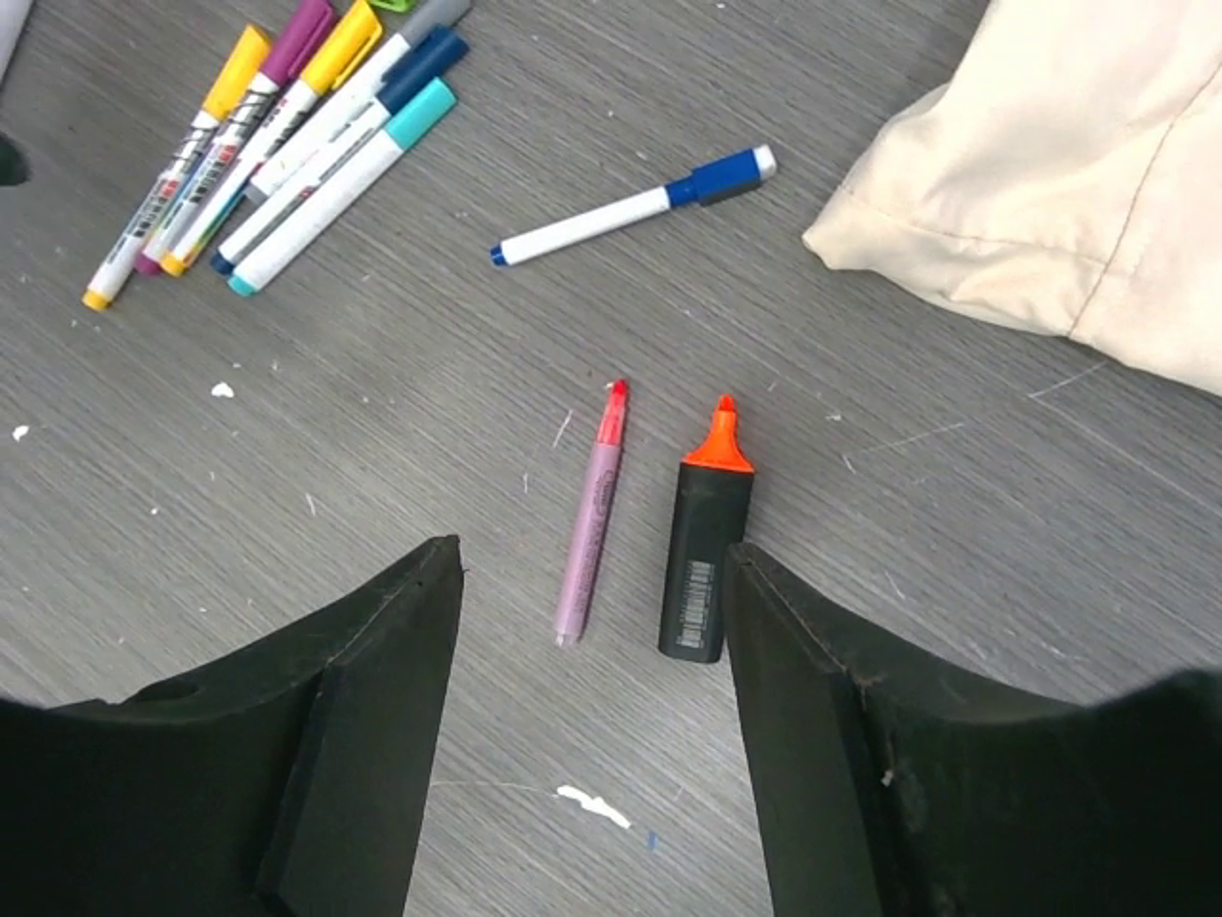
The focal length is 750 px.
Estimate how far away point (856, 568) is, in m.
0.280
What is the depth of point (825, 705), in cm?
8.2
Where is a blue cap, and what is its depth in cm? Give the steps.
Position in the image: (434, 100)
Edge pixels: (394, 140), (447, 88)
Size in pixels = sqrt((447 - 394)**2 + (140 - 88)**2) = 74 px
Actual size ~ 3.0 cm
Depth = focal length * actual size / size in pixels = 750 * 3.0 / 74 = 30.4 cm
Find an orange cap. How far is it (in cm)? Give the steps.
Position in the image: (718, 453)
Edge pixels: (718, 469), (729, 395)
Size in pixels = sqrt((729 - 718)**2 + (469 - 395)**2) = 75 px
Actual size ~ 2.8 cm
Depth = focal length * actual size / size in pixels = 750 * 2.8 / 75 = 28.0 cm
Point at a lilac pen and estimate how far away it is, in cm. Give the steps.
Position in the image: (608, 447)
Edge pixels: (564, 647), (621, 380)
Size in pixels = sqrt((621 - 564)**2 + (647 - 380)**2) = 273 px
Actual size ~ 10.7 cm
Depth = focal length * actual size / size in pixels = 750 * 10.7 / 273 = 29.4 cm
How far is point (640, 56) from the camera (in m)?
0.293
